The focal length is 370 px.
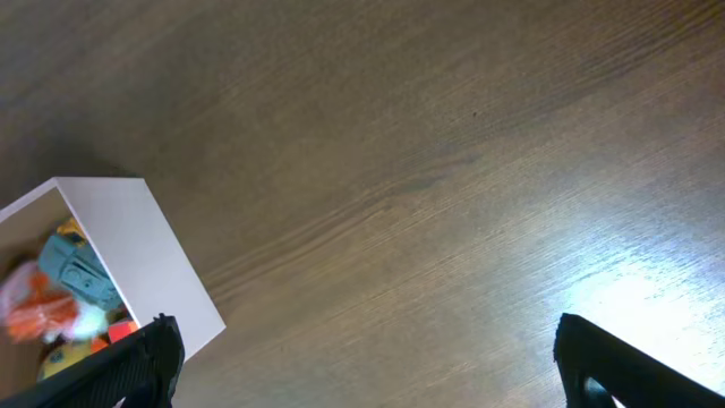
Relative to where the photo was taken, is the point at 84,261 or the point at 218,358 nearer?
the point at 84,261

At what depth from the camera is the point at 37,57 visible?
40.1cm

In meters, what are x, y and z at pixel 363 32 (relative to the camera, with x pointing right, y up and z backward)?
(0.004, 0.168, -0.363)

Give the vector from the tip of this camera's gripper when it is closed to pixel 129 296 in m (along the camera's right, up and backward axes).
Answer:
(-0.186, -0.041, -0.201)

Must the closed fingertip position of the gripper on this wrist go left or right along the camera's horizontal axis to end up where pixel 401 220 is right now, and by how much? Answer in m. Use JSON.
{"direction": "right", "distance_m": 0.042}

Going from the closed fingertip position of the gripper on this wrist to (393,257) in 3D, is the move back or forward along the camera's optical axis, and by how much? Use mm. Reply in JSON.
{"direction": "forward", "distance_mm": 275}

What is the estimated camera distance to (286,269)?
382 mm

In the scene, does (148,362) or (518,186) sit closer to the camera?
(148,362)

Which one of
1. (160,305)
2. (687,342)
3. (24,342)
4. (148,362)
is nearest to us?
(148,362)

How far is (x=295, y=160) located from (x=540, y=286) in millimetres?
273

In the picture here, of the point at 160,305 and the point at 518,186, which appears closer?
the point at 160,305

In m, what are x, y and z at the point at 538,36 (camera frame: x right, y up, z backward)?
(0.170, 0.157, -0.346)

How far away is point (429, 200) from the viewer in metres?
0.363

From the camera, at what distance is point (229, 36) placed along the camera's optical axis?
0.377m

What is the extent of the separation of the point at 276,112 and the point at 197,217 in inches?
5.48

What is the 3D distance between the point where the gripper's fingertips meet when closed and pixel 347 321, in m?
0.297

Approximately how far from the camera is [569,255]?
0.352 metres

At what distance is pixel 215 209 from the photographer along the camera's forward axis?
387 millimetres

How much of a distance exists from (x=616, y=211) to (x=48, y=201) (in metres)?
0.514

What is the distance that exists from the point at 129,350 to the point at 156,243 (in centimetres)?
32.4

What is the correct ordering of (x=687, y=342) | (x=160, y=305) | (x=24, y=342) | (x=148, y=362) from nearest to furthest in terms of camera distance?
(x=148, y=362) < (x=160, y=305) < (x=687, y=342) < (x=24, y=342)

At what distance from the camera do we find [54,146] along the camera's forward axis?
40.4 cm

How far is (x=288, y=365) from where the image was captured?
15.25 inches

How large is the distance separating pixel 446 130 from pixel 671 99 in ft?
0.674

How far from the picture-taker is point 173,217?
0.392 meters

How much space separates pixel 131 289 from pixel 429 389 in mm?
294

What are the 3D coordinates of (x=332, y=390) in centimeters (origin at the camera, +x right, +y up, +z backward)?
(-2.8, -19.7, -38.4)
